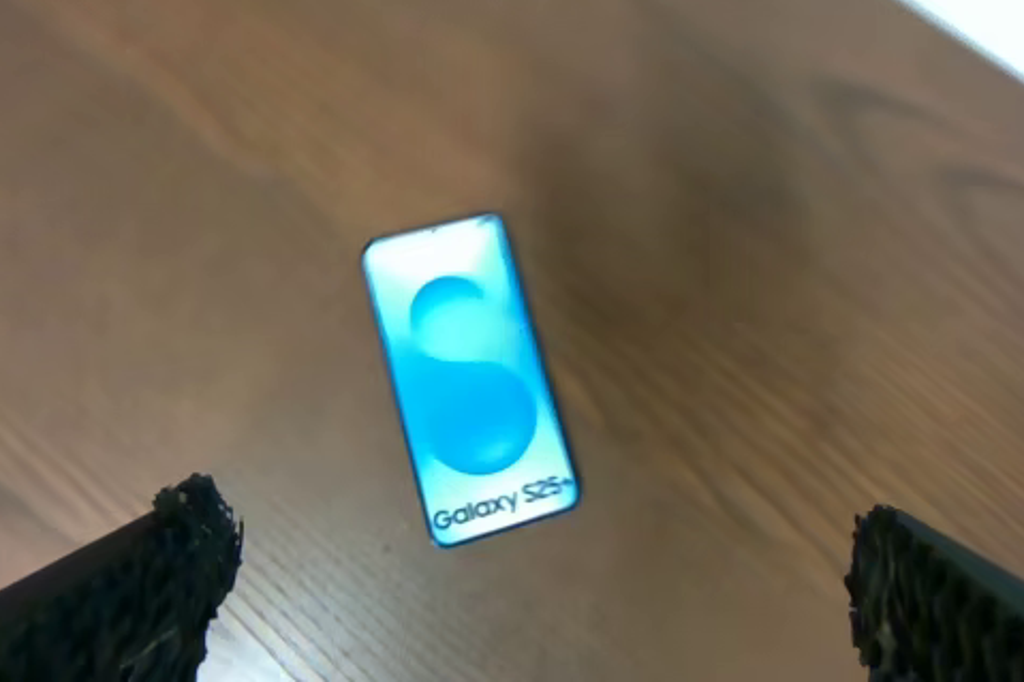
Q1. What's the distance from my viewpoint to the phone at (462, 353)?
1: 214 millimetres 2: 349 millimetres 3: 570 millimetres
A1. 2: 349 millimetres

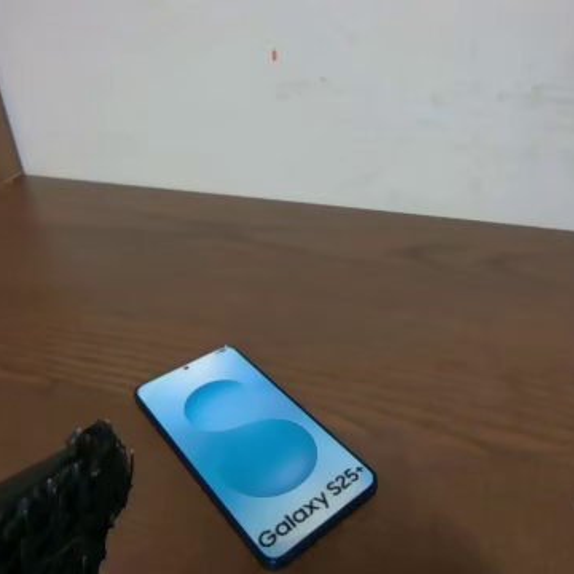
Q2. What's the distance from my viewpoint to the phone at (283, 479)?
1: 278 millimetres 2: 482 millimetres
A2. 1: 278 millimetres

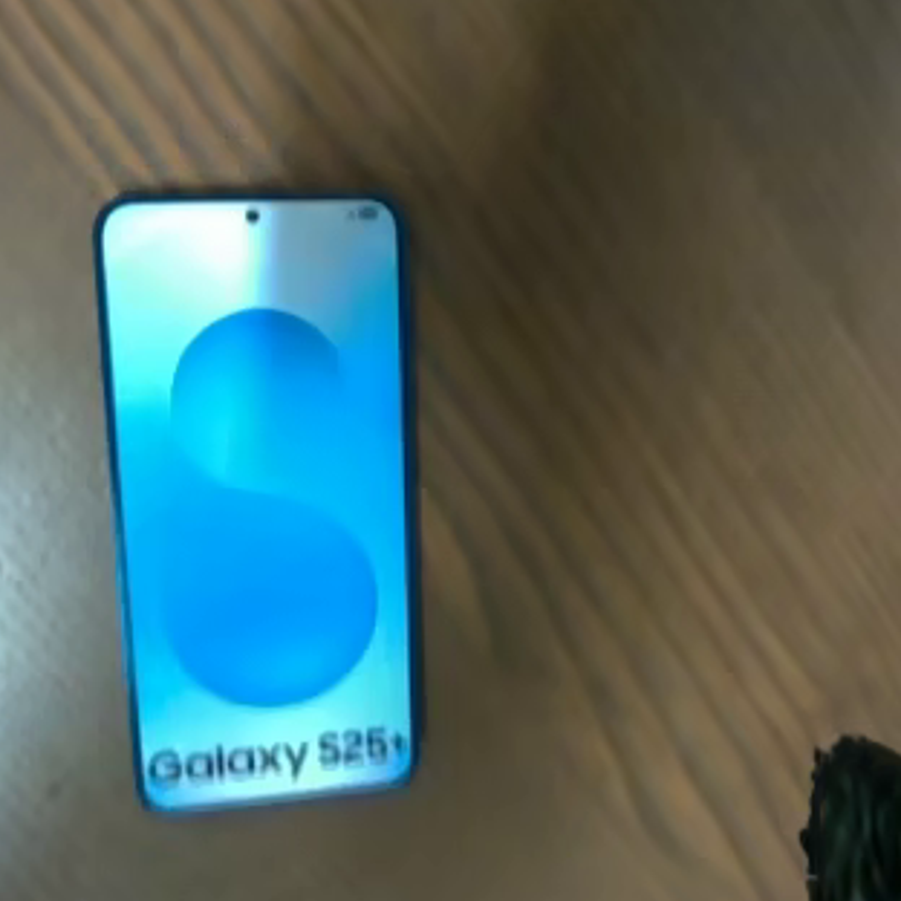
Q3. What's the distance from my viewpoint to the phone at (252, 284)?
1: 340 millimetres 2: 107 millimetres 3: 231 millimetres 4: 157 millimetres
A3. 3: 231 millimetres

